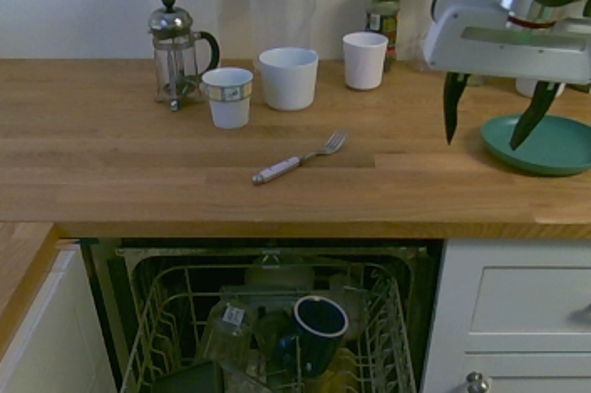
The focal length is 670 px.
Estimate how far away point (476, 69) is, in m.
0.752
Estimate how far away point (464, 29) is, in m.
0.722
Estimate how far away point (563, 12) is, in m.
0.683
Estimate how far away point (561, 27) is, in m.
0.709
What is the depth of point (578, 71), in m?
0.750
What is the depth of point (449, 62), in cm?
74.6
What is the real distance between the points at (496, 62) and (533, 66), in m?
0.042
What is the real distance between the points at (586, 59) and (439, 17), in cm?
17.4
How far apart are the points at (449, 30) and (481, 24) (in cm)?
3.4
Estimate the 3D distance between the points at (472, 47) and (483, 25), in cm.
2.4
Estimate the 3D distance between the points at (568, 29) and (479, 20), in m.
0.094
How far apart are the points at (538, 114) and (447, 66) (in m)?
0.134
